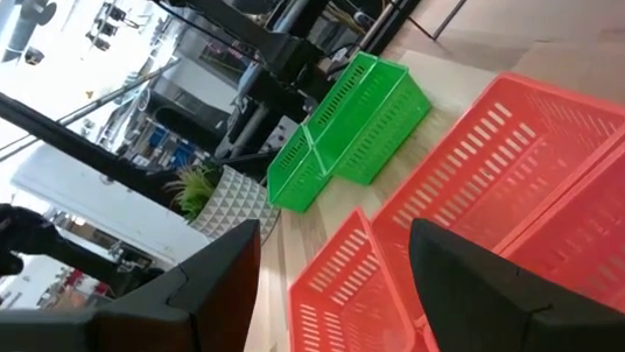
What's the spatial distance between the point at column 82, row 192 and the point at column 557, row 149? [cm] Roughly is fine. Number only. 393
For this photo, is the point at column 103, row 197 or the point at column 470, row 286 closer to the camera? point at column 470, row 286
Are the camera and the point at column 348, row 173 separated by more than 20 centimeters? Yes.
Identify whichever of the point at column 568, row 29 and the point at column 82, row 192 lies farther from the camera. point at column 82, row 192
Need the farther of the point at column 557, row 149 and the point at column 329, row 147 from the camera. point at column 329, row 147
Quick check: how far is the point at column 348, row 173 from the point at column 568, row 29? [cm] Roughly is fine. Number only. 26
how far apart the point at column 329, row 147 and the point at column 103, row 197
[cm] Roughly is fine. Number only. 354
